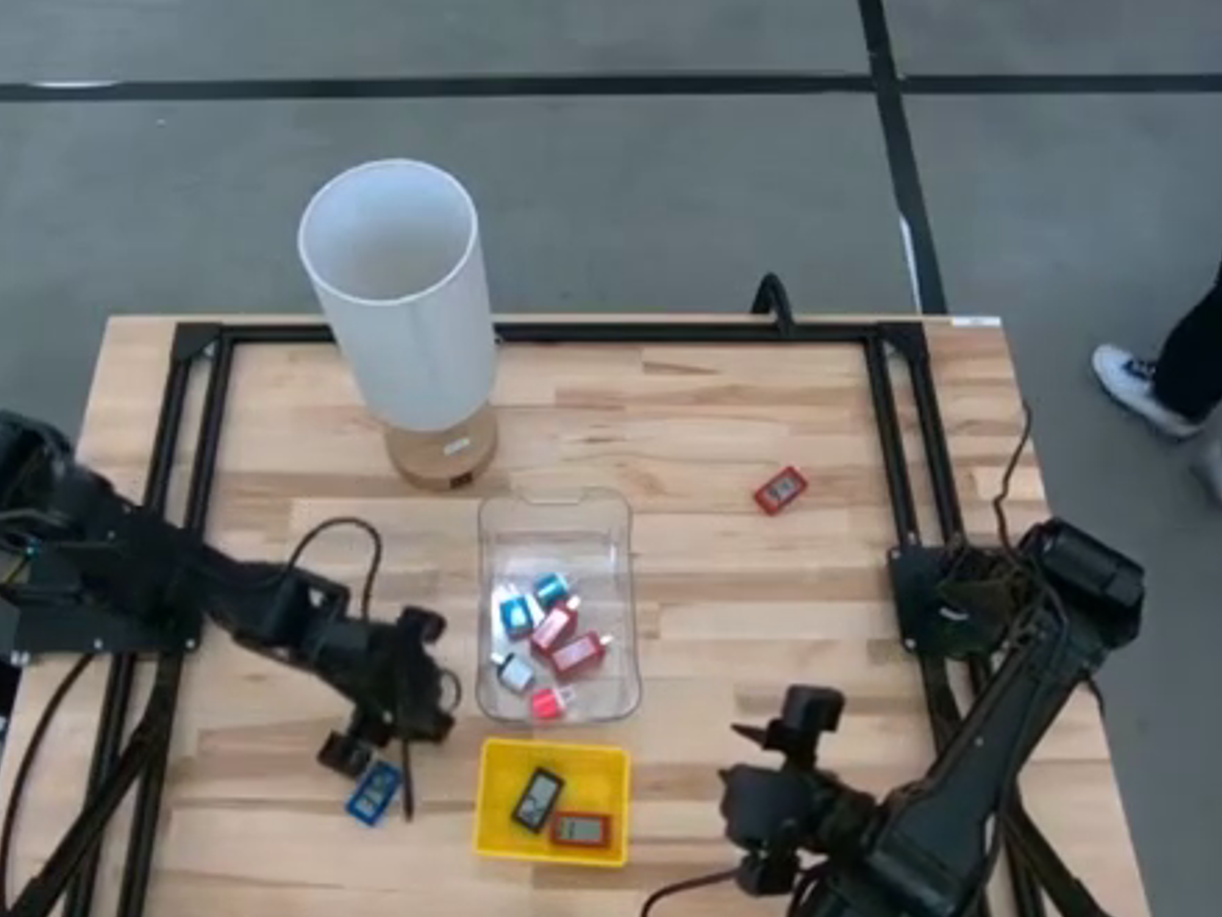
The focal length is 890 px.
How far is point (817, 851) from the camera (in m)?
0.689
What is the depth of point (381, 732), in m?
0.871
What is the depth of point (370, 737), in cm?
85.7
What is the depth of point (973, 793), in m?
0.585
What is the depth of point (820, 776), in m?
0.721
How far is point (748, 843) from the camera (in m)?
0.687
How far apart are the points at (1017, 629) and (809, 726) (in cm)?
18.6
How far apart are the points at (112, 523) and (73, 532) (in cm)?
2.8
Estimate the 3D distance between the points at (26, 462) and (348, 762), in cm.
39.0
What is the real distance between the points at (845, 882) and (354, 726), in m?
0.465
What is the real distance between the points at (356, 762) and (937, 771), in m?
0.507
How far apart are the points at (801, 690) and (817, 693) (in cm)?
1.4
